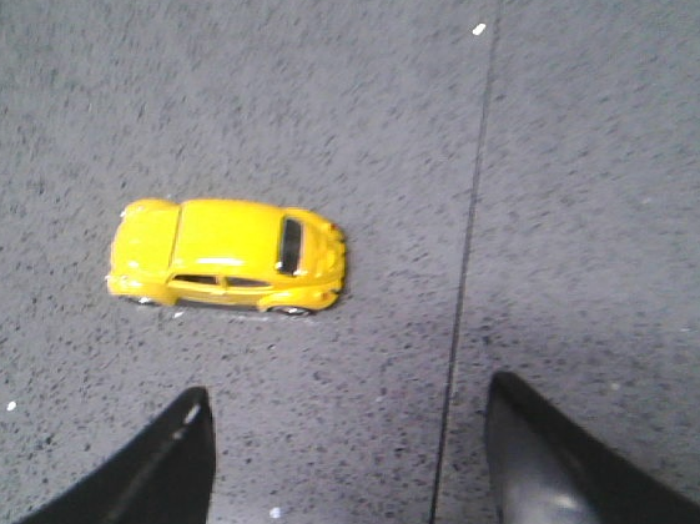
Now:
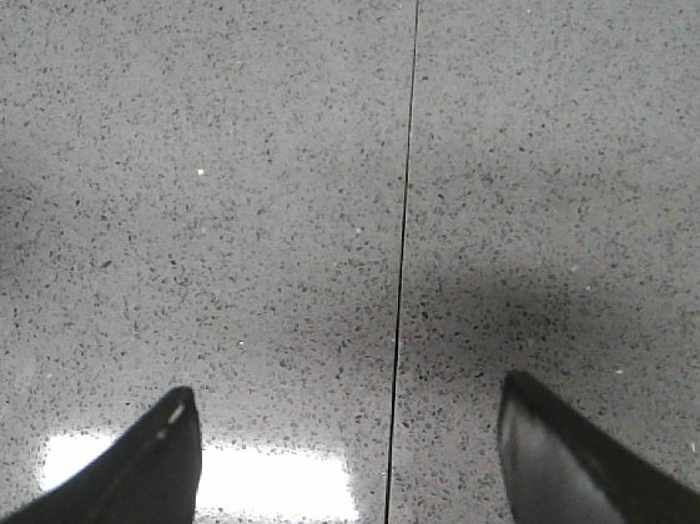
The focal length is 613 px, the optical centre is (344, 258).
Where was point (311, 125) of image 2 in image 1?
[377, 129]
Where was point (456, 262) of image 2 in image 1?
[526, 284]
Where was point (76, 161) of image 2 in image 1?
[131, 143]
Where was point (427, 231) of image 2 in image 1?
[495, 248]
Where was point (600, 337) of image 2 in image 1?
[699, 389]
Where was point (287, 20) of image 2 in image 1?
[365, 31]
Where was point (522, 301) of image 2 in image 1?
[603, 336]
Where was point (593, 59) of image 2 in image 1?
[690, 90]
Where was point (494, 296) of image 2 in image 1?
[570, 327]
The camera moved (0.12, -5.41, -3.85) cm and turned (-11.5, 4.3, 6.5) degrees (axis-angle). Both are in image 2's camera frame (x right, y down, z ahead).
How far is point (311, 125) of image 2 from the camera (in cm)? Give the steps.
Same point in image 1: (377, 129)
Lens distortion: small
Without the rotation = (377, 129) rotated by (11.5, -4.3, -6.5) degrees = (308, -7)
Shift in y = -7 - 125 = -132 px
Pixels from centre = -7 - 258 = -265 px
Depth = (focal length · move down - pixels from centre · move ahead) / shift = (613 · (-5.41) - (-265) · (-3.85)) / (-132) = (-3316.33 - 1020.25) / (-132) = -4336.58 / (-132) = 32.9 cm
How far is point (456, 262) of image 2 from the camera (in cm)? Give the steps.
Same point in image 1: (526, 284)
Lens distortion: small
Without the rotation = (526, 284) rotated by (11.5, -4.3, -6.5) degrees = (474, 143)
Shift in y = 143 - 262 = -119 px
Pixels from centre = 143 - 258 = -115 px
Depth = (focal length · move down - pixels from centre · move ahead) / shift = (613 · (-5.41) - (-115) · (-3.85)) / (-119) = (-3316.33 - 442.75) / (-119) = -3759.08 / (-119) = 31.6 cm
